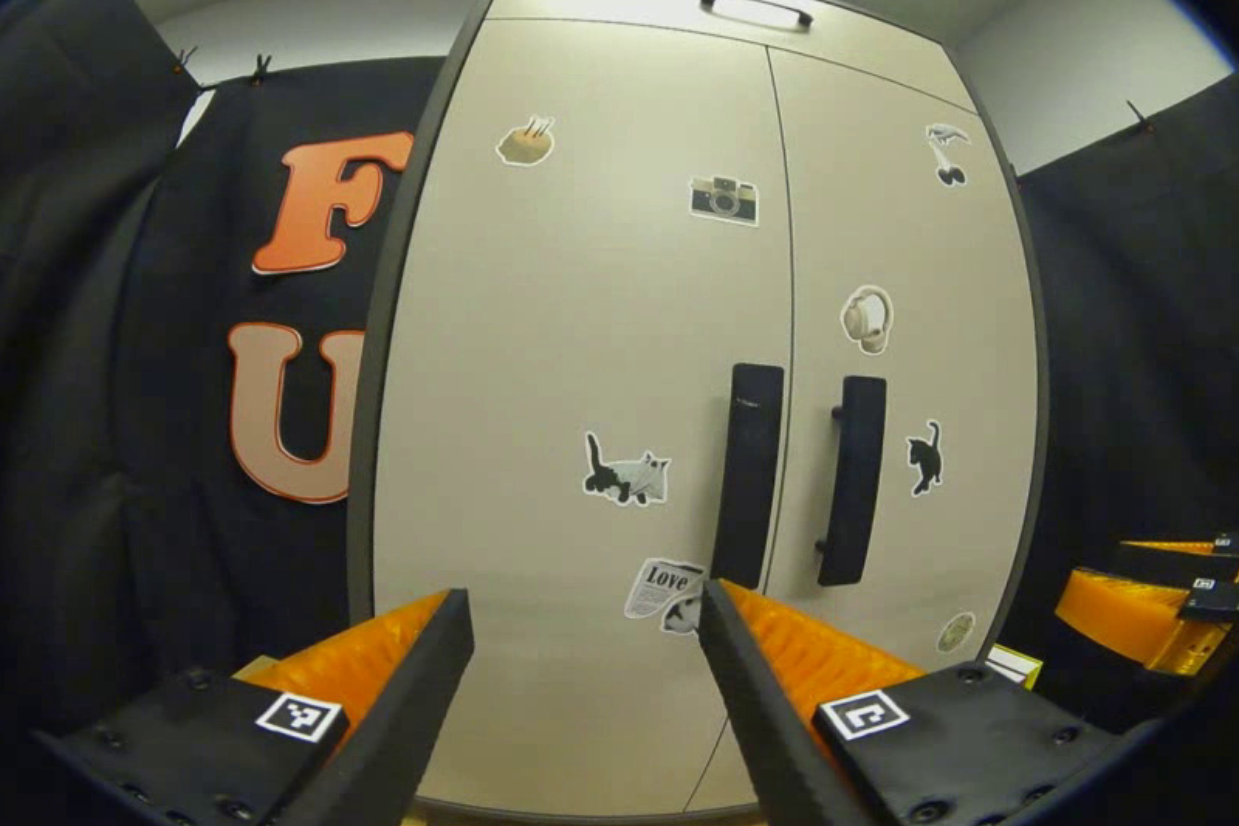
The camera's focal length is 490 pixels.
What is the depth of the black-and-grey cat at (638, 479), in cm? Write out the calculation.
Actual size: about 5.0 cm
Edge pixels: (589, 463), (667, 489)
Size in the image = sqrt((667 - 589)^2 + (489 - 463)^2) = 82 px
Depth = focal length * actual size / size in the image = 490 * 5.0 / 82 = 29.9 cm
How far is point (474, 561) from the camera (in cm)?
27.8
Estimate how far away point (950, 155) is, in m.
0.329
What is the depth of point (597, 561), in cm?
28.1
